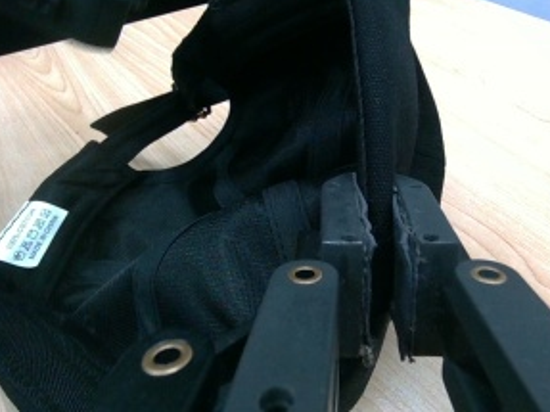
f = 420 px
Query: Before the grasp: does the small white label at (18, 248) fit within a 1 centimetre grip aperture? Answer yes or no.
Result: no
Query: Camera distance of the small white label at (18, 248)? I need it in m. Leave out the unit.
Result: 0.183
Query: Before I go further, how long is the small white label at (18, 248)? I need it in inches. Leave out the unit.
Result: 1.2
